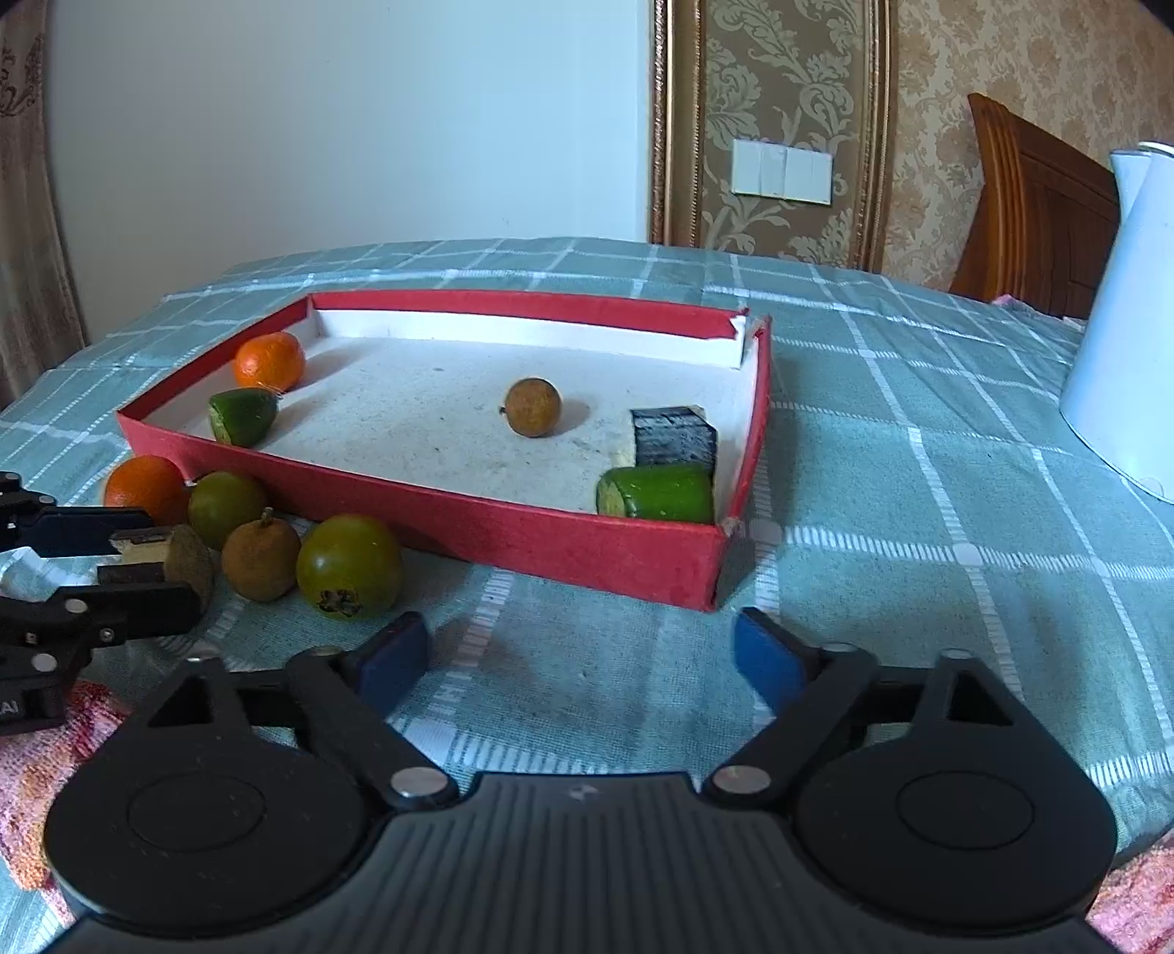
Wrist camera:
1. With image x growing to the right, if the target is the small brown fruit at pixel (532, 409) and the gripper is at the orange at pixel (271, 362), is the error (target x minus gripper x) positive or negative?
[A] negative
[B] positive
[B]
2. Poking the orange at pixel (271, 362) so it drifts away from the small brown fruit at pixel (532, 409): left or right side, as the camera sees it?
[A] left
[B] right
[B]
